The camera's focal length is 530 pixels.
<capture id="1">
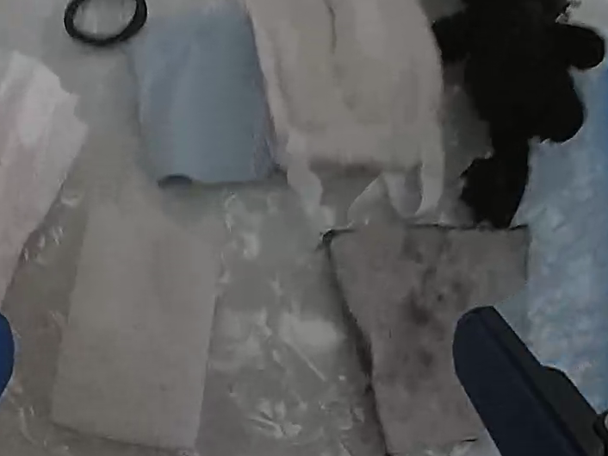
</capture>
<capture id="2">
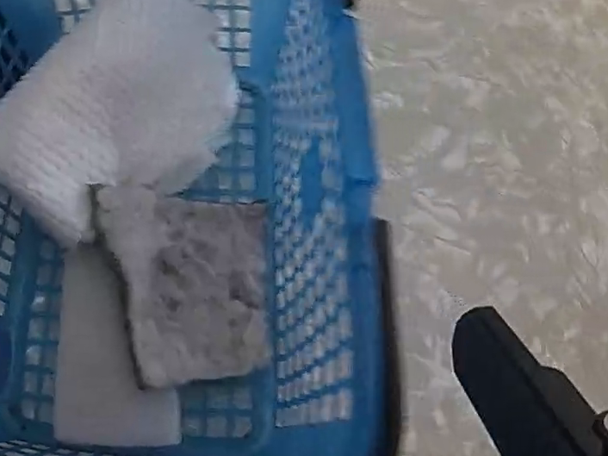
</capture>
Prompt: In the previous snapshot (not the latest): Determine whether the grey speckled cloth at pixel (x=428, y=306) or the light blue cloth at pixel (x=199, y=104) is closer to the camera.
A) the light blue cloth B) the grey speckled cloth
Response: B) the grey speckled cloth

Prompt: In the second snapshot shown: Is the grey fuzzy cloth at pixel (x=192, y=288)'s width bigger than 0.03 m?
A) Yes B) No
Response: A) Yes

